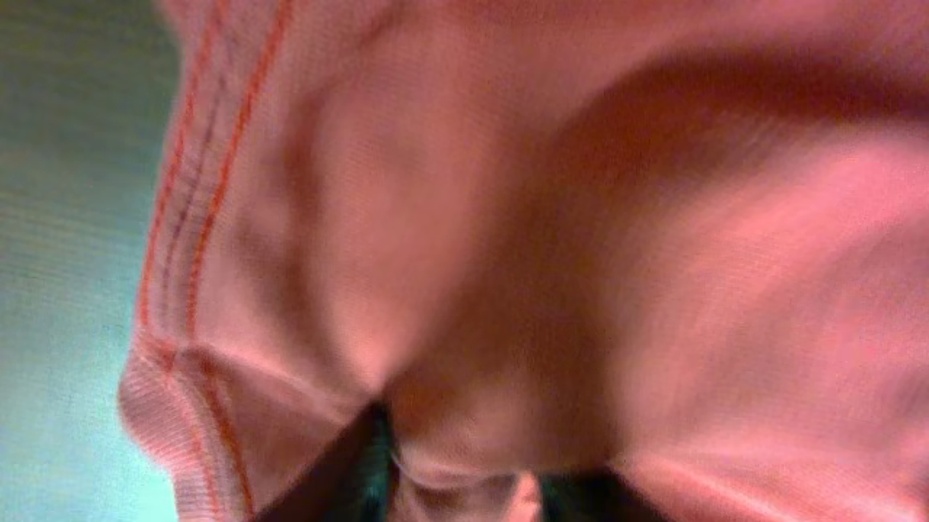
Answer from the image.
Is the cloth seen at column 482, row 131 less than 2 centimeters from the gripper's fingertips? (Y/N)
N
